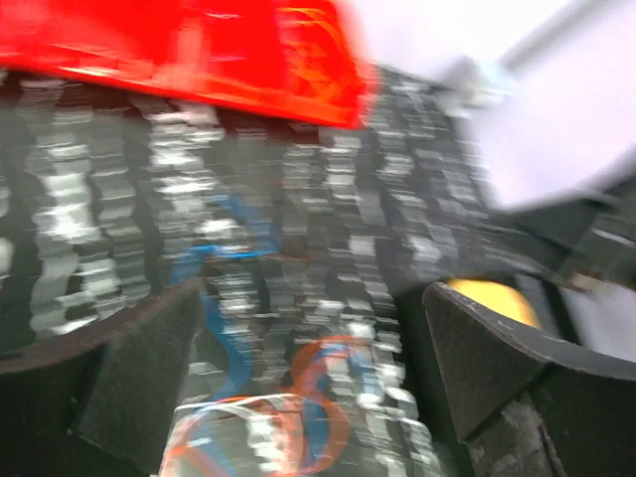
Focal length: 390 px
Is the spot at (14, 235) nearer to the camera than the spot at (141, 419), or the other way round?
From the camera's viewpoint, the closer of the spot at (141, 419) and the spot at (14, 235) is the spot at (141, 419).
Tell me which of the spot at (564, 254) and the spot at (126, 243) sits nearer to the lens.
Between the spot at (564, 254) and the spot at (126, 243), the lens is nearest to the spot at (564, 254).
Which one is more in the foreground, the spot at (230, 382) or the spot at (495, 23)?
Between the spot at (230, 382) and the spot at (495, 23), the one closer to the camera is the spot at (230, 382).
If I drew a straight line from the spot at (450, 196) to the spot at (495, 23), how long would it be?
Straight-line distance, the spot at (450, 196) to the spot at (495, 23): 32.7 cm.
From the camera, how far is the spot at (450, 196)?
The image puts the spot at (450, 196) at a depth of 64.2 cm.
